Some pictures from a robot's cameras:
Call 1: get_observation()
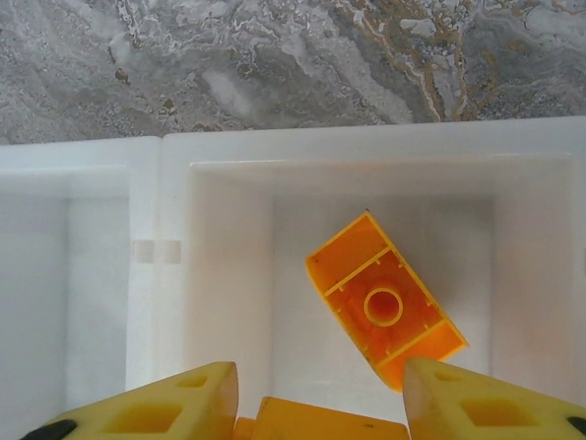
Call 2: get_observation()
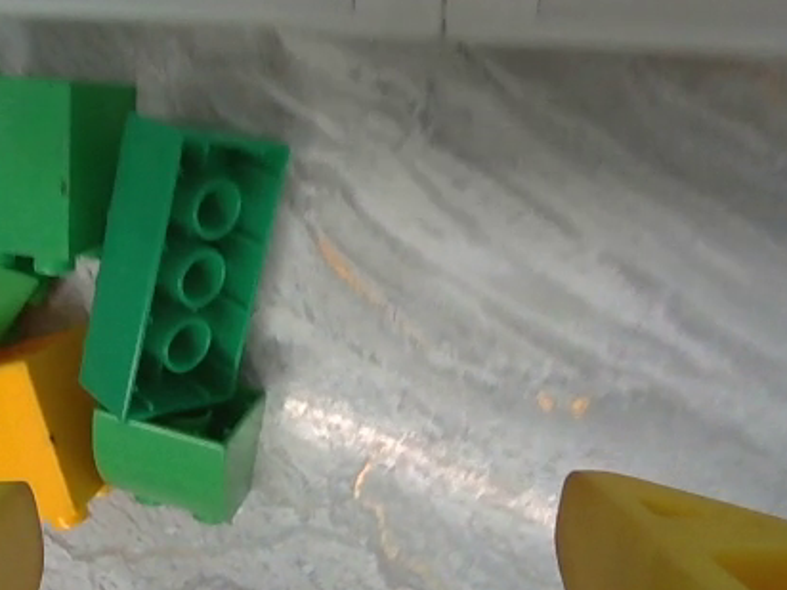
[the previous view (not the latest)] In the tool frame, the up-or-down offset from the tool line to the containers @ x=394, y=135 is 0.052 m up.
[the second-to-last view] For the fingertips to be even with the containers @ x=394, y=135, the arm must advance 0.032 m.
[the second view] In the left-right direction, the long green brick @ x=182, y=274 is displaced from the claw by 0.024 m left.
